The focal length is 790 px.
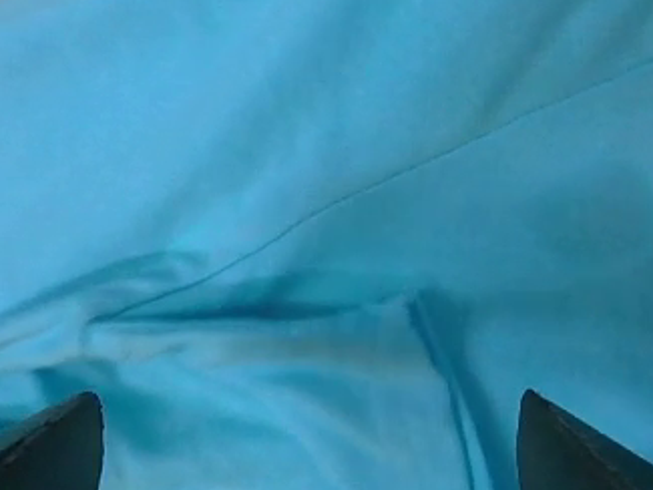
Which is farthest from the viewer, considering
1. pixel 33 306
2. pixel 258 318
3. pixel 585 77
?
pixel 33 306

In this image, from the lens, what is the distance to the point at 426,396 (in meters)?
0.187

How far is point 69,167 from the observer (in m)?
0.212

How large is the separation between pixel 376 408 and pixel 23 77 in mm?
125

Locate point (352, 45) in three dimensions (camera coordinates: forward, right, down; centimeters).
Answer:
(18.2, 0.6, -4.5)

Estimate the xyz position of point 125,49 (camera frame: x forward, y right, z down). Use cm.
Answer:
(19.9, -4.9, -4.8)

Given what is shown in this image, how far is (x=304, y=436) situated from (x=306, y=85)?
90mm

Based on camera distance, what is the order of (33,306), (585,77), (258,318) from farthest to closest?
(33,306)
(258,318)
(585,77)

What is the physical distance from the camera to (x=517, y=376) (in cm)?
18.5

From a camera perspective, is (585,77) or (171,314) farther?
(171,314)

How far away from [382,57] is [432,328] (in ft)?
0.208

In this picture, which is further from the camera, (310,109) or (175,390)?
(175,390)

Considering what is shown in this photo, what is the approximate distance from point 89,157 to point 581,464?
151 millimetres

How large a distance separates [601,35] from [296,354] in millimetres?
99

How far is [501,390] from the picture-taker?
0.186 meters

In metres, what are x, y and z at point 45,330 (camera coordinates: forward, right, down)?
(0.216, -0.077, 0.024)

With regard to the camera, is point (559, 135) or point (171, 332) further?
point (171, 332)

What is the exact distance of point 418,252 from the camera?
0.608 feet

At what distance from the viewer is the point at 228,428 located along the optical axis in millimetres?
214

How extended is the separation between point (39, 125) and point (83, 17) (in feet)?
0.102

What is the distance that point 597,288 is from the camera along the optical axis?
0.586 ft

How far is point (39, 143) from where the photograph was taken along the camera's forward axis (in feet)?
0.698

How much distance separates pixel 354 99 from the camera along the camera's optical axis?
186mm
